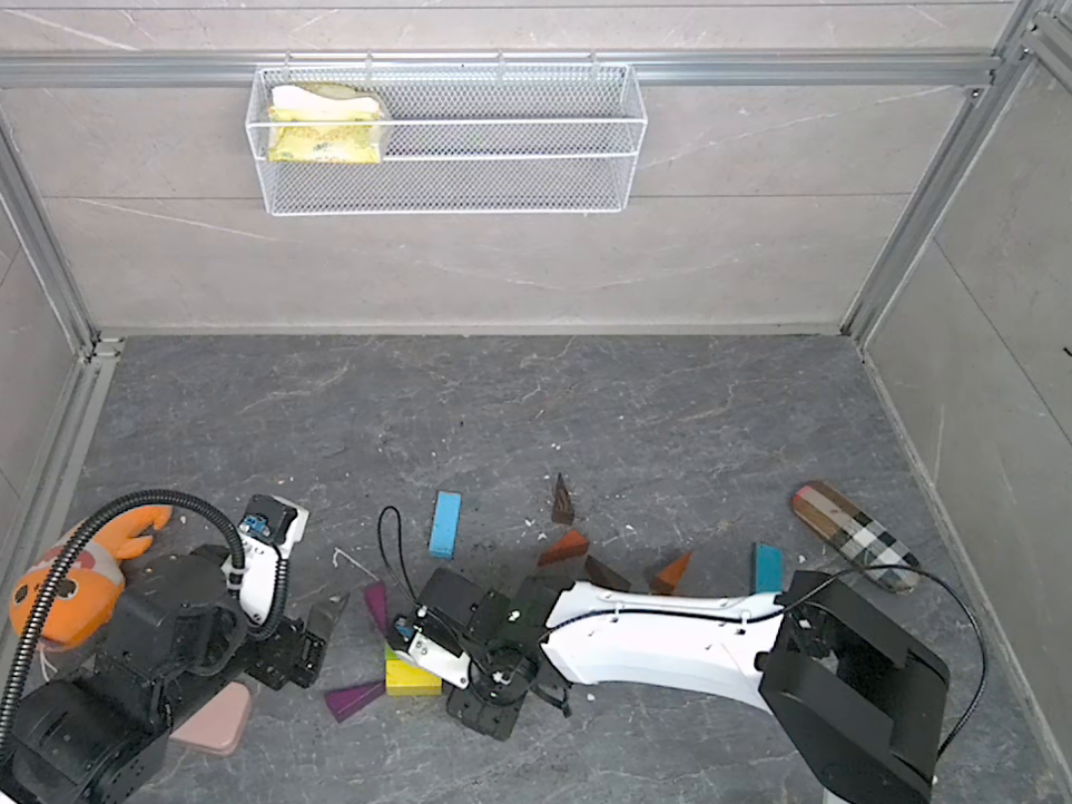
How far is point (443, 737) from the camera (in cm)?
85.8
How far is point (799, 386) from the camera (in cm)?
117.0
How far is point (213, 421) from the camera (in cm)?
113.4
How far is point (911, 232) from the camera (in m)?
1.103
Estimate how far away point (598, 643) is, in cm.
58.1
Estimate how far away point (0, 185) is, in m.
1.029
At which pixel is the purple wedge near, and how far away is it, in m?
(345, 702), 0.858 m
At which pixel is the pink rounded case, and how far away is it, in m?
(220, 727), 0.839 m
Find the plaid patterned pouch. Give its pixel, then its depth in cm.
(866, 546), 96.8 cm
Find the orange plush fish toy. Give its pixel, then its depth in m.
(96, 578), 0.884 m
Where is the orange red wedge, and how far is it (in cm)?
(574, 545), 97.1 cm
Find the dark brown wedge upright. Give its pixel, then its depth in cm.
(563, 511), 100.4 cm
